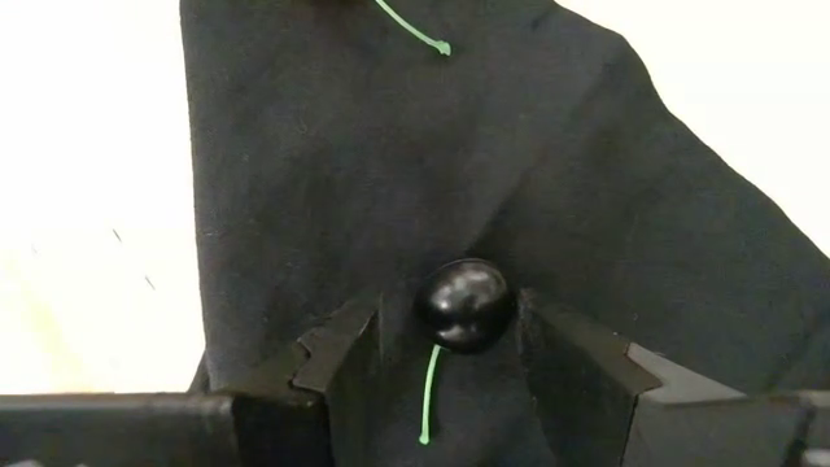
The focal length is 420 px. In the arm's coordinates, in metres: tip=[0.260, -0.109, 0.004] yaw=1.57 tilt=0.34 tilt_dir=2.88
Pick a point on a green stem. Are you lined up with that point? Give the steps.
Green stem: pixel (428, 387)
Where the gripper would land: (456, 311)
Gap right in the picture ≈ -0.006 m
Gap up in the picture ≈ -0.024 m
Picture right, in the arm's axes = (cos(yaw), sin(yaw)) = (cos(1.57), sin(1.57)) = (0.001, 1.000)
Picture up, in the arm's axes = (-sin(yaw), cos(yaw)) = (-1.000, 0.001)
Move = gap right * picture right + gap up * picture up = -0.006 * (0.001, 1.000) + (-0.024) * (-1.000, 0.001) = (0.024, -0.006) m
New position = tip + move = (0.260, -0.109) + (0.024, -0.006) = (0.284, -0.115) m
Length of the move = sqrt(0.024^2 + (-0.006)^2) = 0.025 m
Lined up (within 0.02 m)? 0.025 >= 0.02, so no
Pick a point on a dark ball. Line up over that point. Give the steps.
Dark ball: pixel (499, 311)
Where the gripper would land: (456, 311)
Gap right in the picture ≈ 0.010 m
Gap up in the picture ≈ 0.000 m
Picture right, in the arm's axes = (cos(yaw), sin(yaw)) = (cos(1.57), sin(1.57)) = (0.001, 1.000)
Picture up, in the arm's axes = (-sin(yaw), cos(yaw)) = (-1.000, 0.001)
Move = gap right * picture right + gap up * picture up = 0.010 * (0.001, 1.000) + 0.000 * (-1.000, 0.001) = (0.000, 0.010) m
New position = tip + move = (0.260, -0.109) + (0.000, 0.010) = (0.260, -0.099) m
Length of the move = sqrt(0.000^2 + 0.010^2) = 0.010 m
Already lined up (within 0.02 m)? 0.010 < 0.02, so yes
